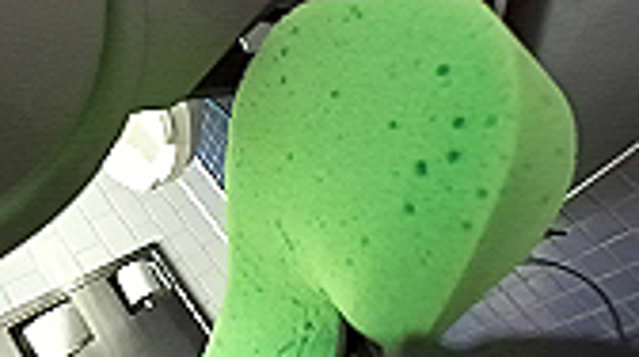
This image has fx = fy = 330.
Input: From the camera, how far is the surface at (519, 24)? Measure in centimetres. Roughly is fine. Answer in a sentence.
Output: Its depth is about 33 cm.
